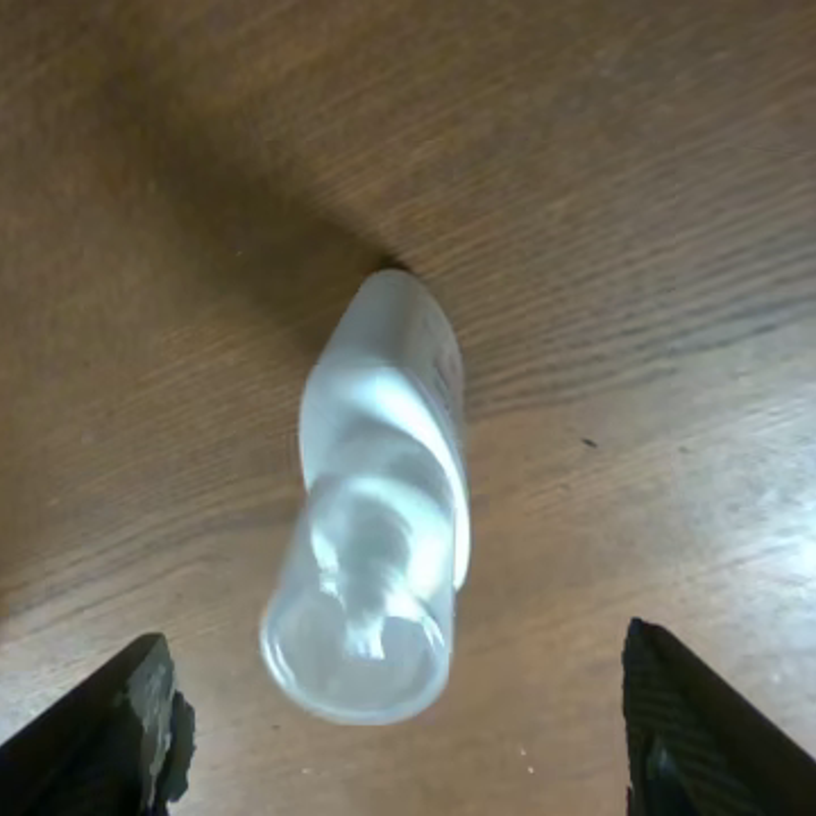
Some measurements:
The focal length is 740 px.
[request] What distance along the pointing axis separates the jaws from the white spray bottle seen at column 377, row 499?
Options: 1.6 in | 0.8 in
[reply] 1.6 in
